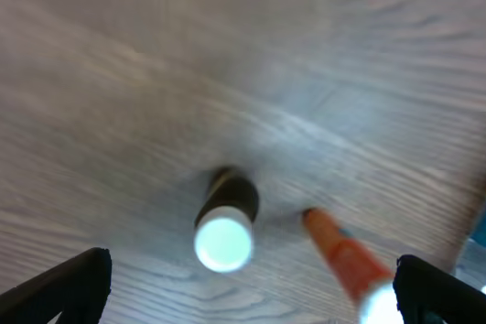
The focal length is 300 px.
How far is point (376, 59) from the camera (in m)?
0.250
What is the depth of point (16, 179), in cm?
24.9
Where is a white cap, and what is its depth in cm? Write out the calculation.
Pixel: (223, 238)
Edge pixels: (223, 206), (223, 272)
Size in the image = 272 - 206 = 66 px
Physical size: about 3.2 cm
Depth = focal length * physical size / size in the image = 300 * 3.2 / 66 = 14.5 cm
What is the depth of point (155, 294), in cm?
26.5
